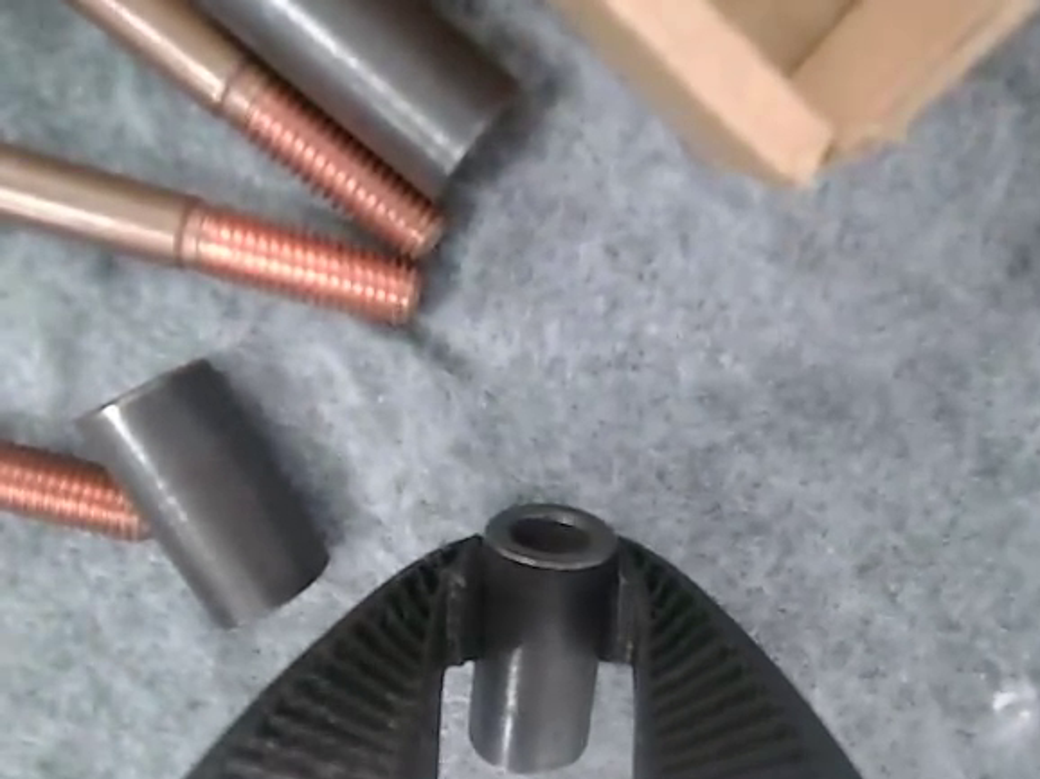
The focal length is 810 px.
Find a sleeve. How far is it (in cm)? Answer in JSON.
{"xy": [537, 652], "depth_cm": 11.3}
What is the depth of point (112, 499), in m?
0.12
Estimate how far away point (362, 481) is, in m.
0.13
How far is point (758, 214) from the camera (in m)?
0.12
